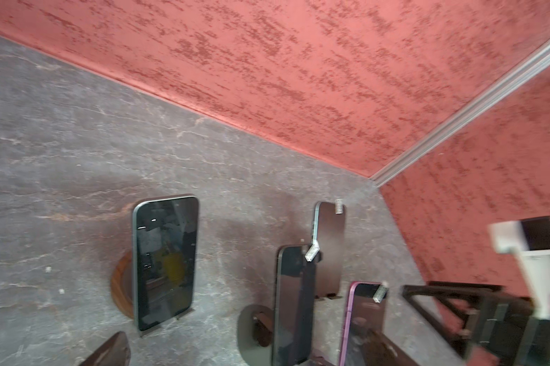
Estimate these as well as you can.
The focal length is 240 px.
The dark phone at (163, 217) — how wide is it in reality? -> It measures about 7.0 centimetres.
